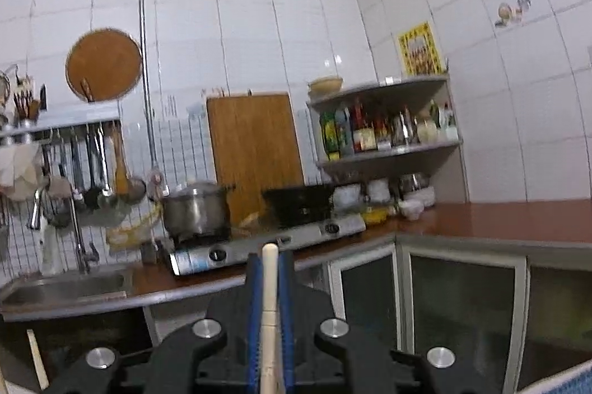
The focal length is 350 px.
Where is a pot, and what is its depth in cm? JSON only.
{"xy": [196, 209], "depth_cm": 113.8}
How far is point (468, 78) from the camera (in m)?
1.379
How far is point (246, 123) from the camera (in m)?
1.627
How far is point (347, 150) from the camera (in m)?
1.672
